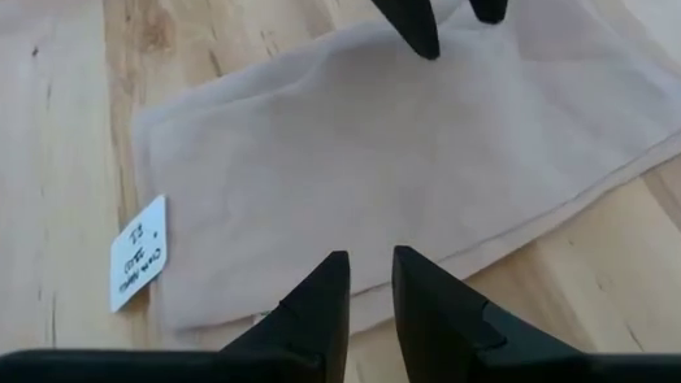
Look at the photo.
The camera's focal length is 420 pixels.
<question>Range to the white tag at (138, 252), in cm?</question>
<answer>19.5cm</answer>
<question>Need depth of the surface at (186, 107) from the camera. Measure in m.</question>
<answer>0.228m</answer>
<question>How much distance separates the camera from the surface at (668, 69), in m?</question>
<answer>0.187m</answer>
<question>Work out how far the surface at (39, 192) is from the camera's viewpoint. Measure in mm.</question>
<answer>221mm</answer>
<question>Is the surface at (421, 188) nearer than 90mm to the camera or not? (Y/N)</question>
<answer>N</answer>
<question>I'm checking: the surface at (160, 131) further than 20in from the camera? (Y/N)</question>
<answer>N</answer>
